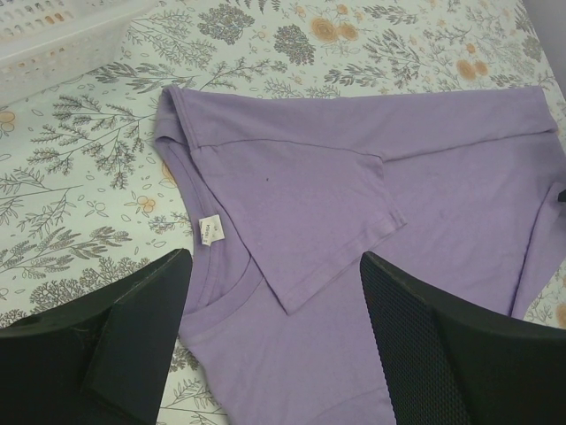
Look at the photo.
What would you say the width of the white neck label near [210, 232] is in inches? approximately 0.9 in
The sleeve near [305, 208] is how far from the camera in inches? approximately 15.1 in
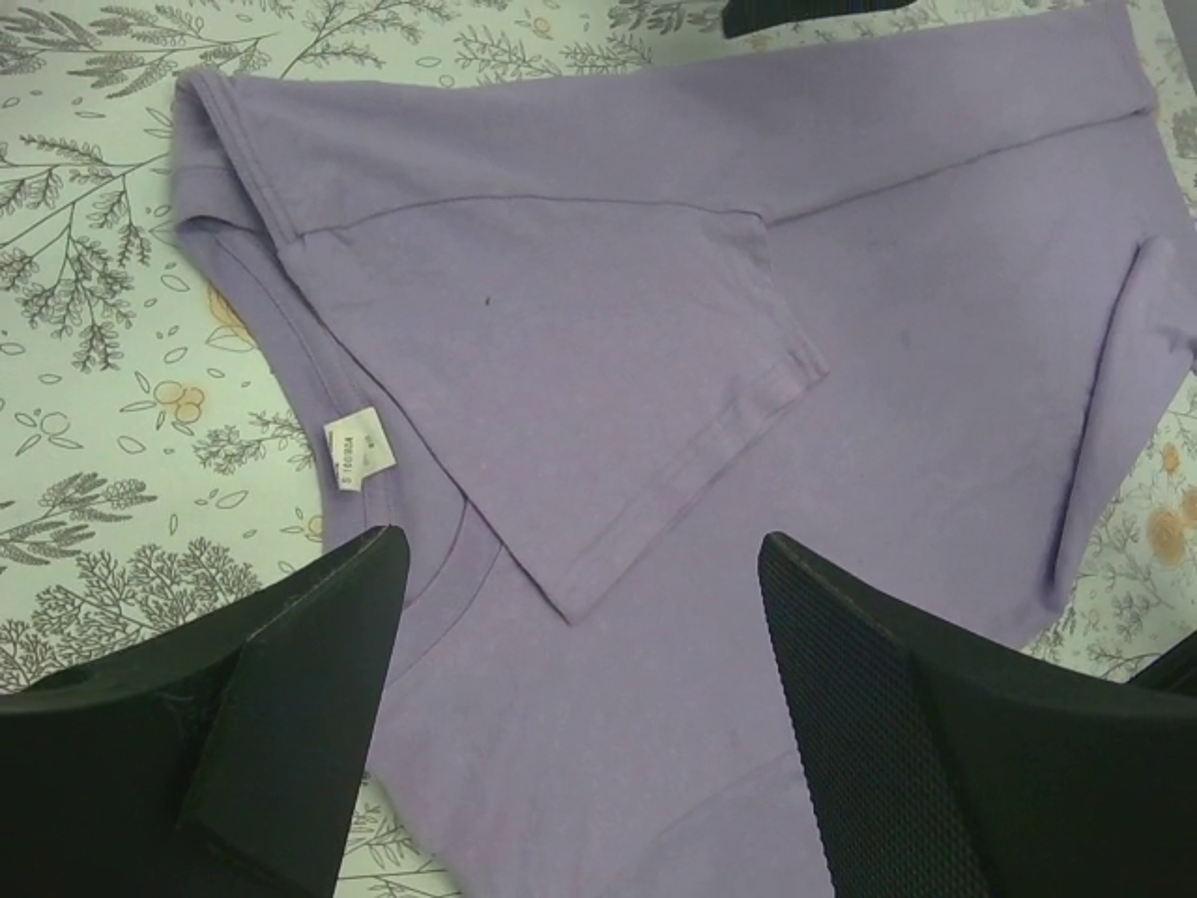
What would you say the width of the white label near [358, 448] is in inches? approximately 0.9 in
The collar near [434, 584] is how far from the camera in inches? approximately 11.5 in
